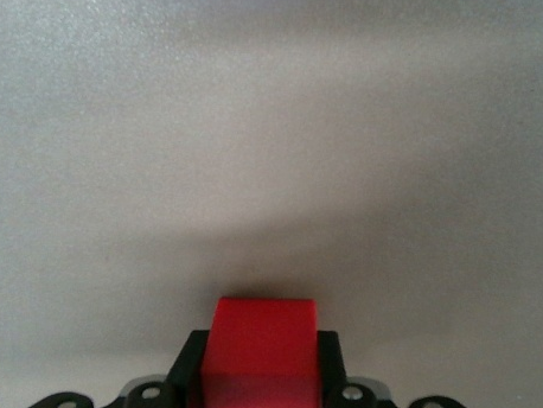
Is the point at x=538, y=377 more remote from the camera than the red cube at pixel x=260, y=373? yep
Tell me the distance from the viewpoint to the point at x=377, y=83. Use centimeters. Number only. 12.7
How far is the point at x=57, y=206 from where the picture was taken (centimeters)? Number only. 15.1
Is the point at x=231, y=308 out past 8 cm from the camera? yep
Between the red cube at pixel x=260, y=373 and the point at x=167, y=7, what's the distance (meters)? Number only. 0.105
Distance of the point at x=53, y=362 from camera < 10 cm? nope
